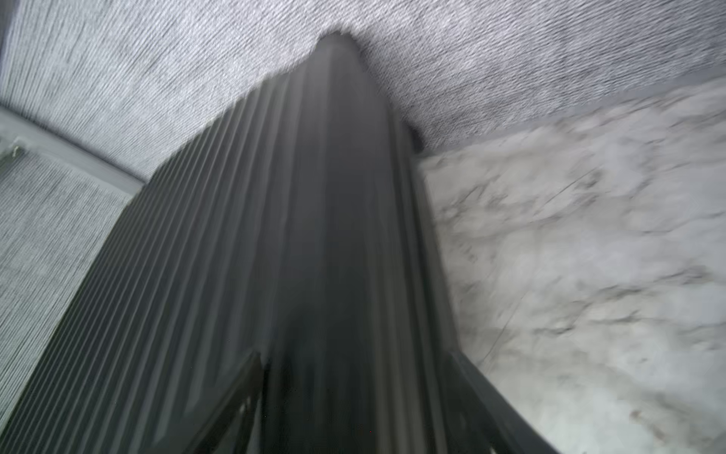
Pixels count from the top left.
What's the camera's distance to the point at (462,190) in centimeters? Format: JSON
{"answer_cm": 33.2}
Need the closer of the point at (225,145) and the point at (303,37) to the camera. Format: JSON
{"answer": "point at (225,145)"}
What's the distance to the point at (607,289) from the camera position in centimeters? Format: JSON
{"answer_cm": 21.7}
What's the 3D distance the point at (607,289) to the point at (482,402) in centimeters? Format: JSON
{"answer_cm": 24.2}
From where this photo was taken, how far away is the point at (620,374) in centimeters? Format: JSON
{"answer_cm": 19.3}
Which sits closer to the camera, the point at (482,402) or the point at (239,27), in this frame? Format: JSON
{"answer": "point at (482,402)"}
